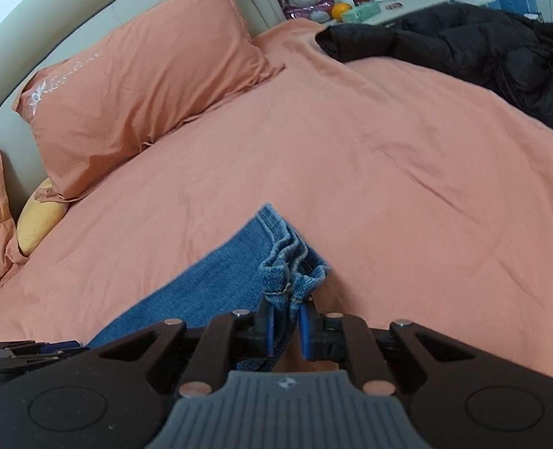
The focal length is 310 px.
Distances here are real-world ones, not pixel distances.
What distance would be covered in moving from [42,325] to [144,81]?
49.6cm

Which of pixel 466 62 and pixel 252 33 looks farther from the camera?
pixel 252 33

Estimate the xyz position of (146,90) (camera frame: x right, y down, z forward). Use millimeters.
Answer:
(-269, -275, 553)

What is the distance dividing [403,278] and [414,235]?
0.123 feet

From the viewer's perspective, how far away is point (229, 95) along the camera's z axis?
59.4 centimetres

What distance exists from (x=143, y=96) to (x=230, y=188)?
368 millimetres

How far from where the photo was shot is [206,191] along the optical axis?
1.248 ft

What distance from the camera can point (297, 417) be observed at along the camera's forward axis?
0.159ft

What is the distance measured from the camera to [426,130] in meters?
0.284

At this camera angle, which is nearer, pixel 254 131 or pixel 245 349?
pixel 245 349

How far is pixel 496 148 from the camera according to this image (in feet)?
0.748

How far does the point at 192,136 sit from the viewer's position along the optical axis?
52.3 centimetres

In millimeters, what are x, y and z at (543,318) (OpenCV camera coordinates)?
(166, 59, 132)

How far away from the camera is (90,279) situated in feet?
1.235

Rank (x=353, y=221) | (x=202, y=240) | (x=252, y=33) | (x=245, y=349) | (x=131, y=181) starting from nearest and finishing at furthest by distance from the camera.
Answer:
(x=245, y=349)
(x=353, y=221)
(x=202, y=240)
(x=131, y=181)
(x=252, y=33)

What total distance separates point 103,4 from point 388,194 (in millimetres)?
938

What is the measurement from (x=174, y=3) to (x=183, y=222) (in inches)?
22.02

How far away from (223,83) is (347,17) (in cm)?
45.3

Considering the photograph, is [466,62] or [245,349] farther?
[466,62]

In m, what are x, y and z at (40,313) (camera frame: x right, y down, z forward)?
(-0.395, 0.146, 0.388)

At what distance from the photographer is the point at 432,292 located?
7.27 inches

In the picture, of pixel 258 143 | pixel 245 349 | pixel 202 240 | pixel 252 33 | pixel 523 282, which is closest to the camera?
pixel 245 349

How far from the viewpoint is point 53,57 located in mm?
632
